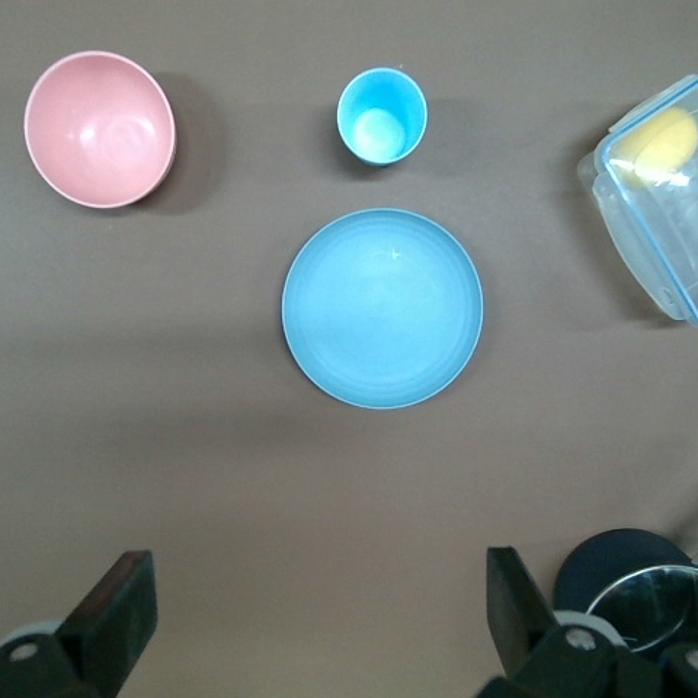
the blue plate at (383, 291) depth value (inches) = 22.8
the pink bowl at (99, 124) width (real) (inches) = 5.2
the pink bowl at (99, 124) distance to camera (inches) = 21.3
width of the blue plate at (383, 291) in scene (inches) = 8.0
